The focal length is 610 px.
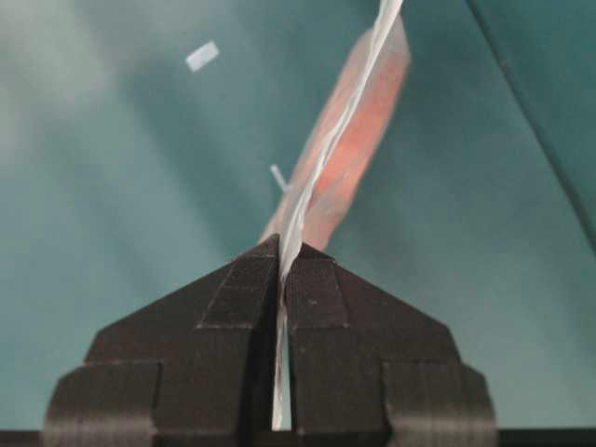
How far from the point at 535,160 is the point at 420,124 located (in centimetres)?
6.6

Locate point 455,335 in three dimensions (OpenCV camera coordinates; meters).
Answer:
(0.095, 0.060, 0.362)

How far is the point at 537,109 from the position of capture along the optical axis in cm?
32.8

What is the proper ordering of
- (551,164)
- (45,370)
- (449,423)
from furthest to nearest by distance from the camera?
(45,370) → (551,164) → (449,423)

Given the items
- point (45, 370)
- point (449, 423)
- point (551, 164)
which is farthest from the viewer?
point (45, 370)

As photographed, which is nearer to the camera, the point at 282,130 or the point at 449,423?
the point at 449,423

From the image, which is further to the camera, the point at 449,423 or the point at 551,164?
the point at 551,164

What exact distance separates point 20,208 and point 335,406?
336mm

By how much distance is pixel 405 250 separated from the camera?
0.35 metres

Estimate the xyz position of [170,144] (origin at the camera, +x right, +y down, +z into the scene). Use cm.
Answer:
(-7.1, -5.1, 34.9)

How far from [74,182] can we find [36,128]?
0.04 metres

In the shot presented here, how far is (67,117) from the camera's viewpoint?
35.1 cm

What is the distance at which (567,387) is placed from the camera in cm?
36.4

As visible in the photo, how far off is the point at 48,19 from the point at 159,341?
1.008 feet

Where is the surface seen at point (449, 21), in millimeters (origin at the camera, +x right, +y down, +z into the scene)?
(81, -111, 321)

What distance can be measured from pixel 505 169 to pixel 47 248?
0.27m

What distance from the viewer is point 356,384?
0.08 metres

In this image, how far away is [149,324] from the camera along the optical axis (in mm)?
93

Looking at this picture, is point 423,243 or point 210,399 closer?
point 210,399

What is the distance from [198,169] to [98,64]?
0.264 feet

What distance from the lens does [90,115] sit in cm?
34.9

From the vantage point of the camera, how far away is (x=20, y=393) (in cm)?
39.6

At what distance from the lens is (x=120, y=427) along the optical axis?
7.9cm
